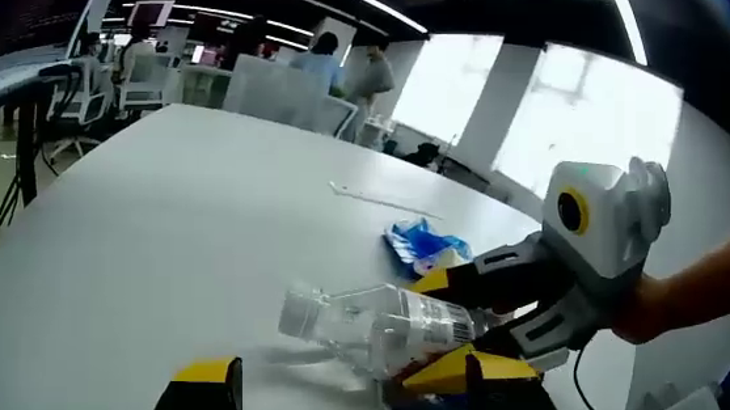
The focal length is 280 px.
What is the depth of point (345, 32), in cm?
428.0
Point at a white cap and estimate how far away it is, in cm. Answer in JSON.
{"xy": [302, 303], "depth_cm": 14.8}
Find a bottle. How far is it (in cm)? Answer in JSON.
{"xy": [384, 326], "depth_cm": 14.6}
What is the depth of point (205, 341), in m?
0.154
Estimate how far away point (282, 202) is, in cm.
37.1
